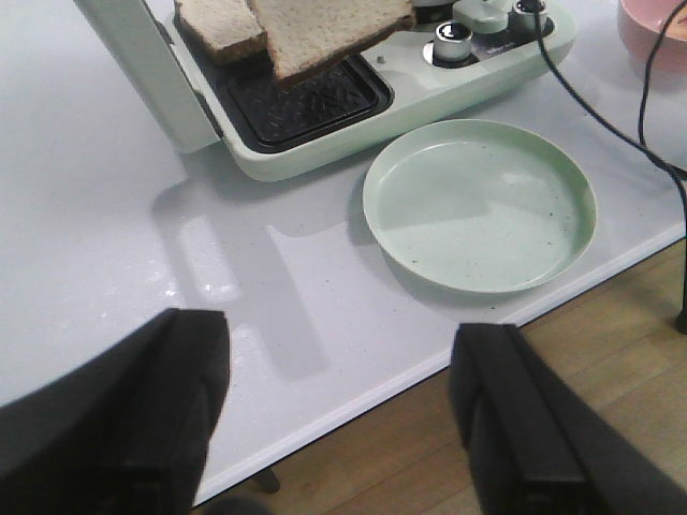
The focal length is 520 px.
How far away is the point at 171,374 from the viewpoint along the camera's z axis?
0.300 ft

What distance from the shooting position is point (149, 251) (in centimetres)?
44.4

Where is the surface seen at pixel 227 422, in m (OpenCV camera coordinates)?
(-0.079, 0.126, 0.355)

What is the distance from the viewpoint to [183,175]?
1.626 ft

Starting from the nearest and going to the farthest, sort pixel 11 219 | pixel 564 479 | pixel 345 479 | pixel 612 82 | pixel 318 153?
pixel 564 479 < pixel 318 153 < pixel 11 219 < pixel 612 82 < pixel 345 479

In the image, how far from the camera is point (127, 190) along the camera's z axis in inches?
19.24

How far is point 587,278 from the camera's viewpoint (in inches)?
15.84

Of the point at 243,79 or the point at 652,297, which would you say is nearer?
the point at 243,79

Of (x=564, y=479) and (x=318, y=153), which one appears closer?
(x=564, y=479)

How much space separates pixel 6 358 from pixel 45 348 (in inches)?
1.09

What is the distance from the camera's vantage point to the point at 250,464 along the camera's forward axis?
1.115ft

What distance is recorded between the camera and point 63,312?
0.413m

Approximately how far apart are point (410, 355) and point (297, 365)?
0.264 ft

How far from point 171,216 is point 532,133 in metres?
0.327

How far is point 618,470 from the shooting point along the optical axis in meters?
0.071

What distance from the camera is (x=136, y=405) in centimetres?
8.4

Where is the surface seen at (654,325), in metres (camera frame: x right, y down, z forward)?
(0.703, 0.209, 1.204)

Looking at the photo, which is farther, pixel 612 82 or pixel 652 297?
pixel 652 297

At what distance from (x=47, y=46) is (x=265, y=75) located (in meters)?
0.334

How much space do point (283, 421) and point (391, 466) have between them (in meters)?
0.797

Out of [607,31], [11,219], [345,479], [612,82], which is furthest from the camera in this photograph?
[345,479]

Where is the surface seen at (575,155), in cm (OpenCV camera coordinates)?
(21.0, -7.1, 48.1)

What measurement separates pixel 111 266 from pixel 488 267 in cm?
30.6
